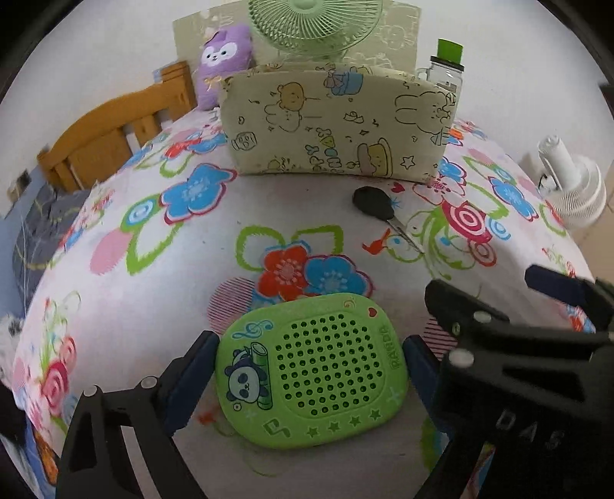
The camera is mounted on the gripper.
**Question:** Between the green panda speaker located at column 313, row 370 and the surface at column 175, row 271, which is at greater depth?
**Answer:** the surface at column 175, row 271

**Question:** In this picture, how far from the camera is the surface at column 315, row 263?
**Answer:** approximately 5.8 in

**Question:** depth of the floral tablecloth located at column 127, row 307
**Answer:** approximately 5.1 in

